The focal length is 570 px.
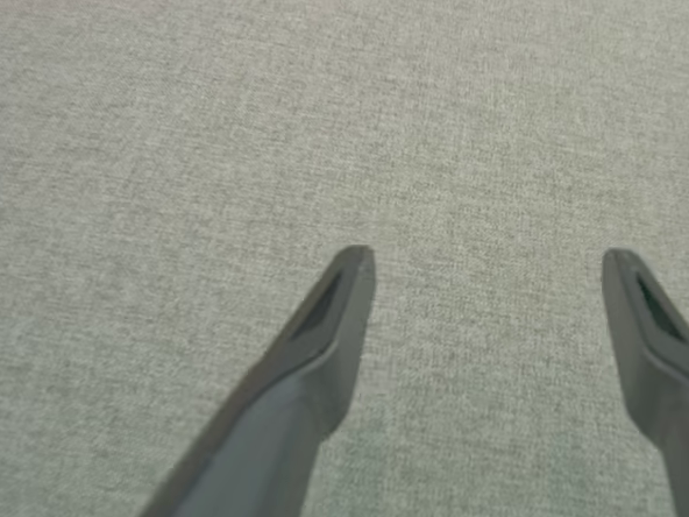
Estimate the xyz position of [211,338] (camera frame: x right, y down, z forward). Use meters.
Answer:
(-0.032, 0.020, 0.153)

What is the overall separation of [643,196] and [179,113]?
0.15 m

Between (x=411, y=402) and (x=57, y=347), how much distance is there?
86 mm

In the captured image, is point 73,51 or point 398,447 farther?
point 73,51

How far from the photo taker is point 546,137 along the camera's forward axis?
18.9 centimetres

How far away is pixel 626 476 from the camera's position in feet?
0.43

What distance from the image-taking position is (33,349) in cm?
15.3

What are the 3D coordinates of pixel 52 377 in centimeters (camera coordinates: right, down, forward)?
(-6.7, 2.8, 15.0)

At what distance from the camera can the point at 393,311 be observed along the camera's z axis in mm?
155

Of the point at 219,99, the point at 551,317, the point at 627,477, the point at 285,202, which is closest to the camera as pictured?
the point at 627,477

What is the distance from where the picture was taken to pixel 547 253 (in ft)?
0.54

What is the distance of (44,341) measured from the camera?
15.4 centimetres

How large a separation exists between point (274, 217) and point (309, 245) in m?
0.01

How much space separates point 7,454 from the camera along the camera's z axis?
0.464ft

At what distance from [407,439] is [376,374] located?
0.059 ft

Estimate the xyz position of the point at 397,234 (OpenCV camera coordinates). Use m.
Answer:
(0.016, -0.007, 0.167)

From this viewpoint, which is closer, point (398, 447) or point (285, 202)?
point (398, 447)

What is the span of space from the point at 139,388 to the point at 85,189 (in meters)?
0.06

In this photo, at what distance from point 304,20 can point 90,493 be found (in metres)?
0.17

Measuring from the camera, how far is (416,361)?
14.8cm

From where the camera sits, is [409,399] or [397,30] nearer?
[409,399]

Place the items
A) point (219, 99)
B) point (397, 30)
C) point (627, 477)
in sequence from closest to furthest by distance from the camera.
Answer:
point (627, 477) → point (219, 99) → point (397, 30)

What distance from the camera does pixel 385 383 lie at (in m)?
0.15
